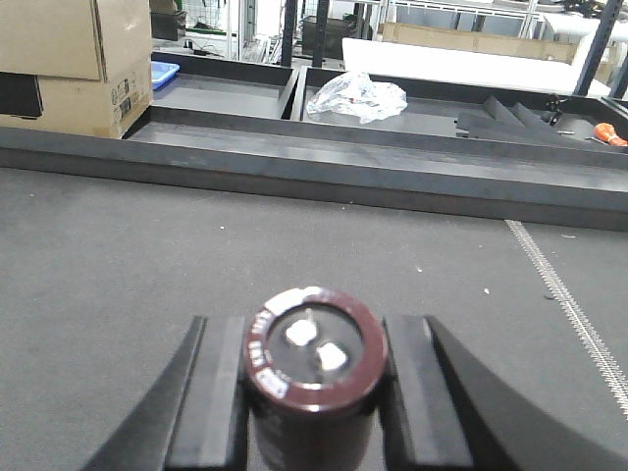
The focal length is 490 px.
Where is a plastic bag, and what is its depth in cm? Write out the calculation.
Position in the image: (349, 93)
Opposite edges: (319, 90), (406, 105)
Apparent size = √((406 - 319)² + (105 - 90)²) = 88 px
Physical size ≈ 27.1 cm
Depth = focal length × physical size / apparent size = 490 × 27.1 / 88 = 150.9 cm
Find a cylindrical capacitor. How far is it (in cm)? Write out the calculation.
Position in the image: (315, 348)
Opposite edges: (247, 378), (380, 378)
Apparent size = 380 - 247 = 133 px
Physical size ≈ 2.5 cm
Depth = focal length × physical size / apparent size = 490 × 2.5 / 133 = 9.2 cm
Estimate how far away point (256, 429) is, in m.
0.11
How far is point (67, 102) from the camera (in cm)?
78.5
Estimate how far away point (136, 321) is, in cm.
57.1
